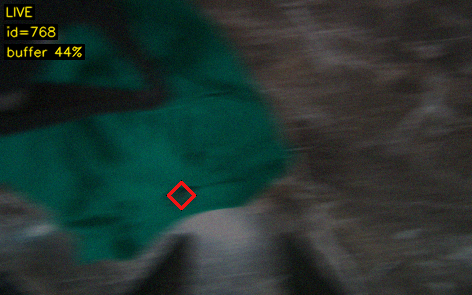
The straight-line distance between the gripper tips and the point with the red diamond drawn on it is 8.3 cm.
